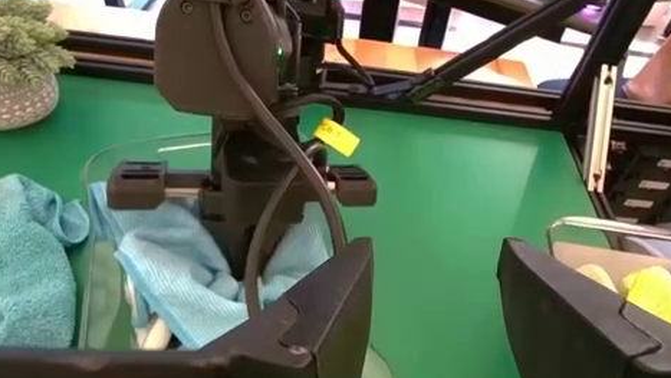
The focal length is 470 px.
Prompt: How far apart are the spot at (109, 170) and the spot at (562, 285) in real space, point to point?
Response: 489 mm

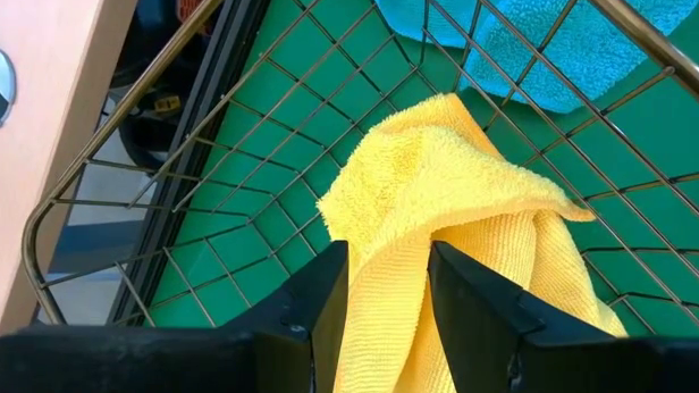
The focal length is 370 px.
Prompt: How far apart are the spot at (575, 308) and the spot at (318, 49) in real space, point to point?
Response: 209 mm

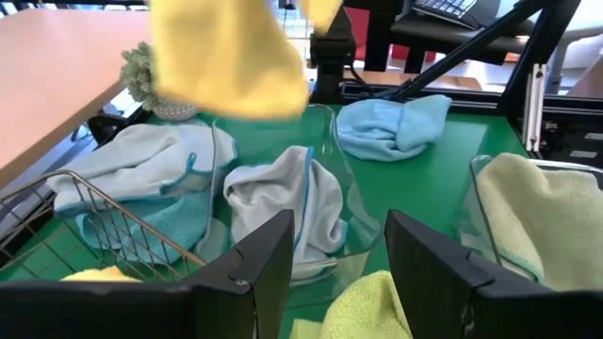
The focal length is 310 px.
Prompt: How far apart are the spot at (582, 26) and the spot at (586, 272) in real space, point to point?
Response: 1197 mm

